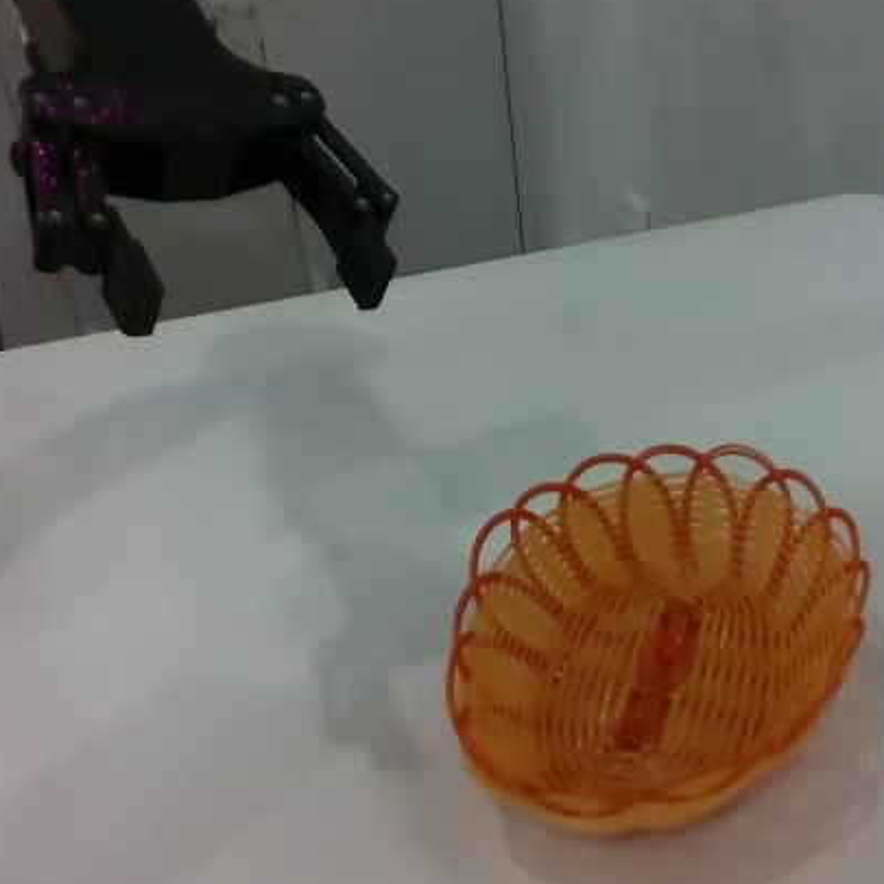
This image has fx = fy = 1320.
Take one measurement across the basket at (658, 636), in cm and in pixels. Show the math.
Actual span ≈ 13.6 cm
Edge pixels: (455, 639), (858, 639)
Span in the image = 858 - 455 = 403 px
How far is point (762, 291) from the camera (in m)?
0.783
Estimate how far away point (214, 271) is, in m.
2.079
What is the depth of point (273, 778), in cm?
46.4
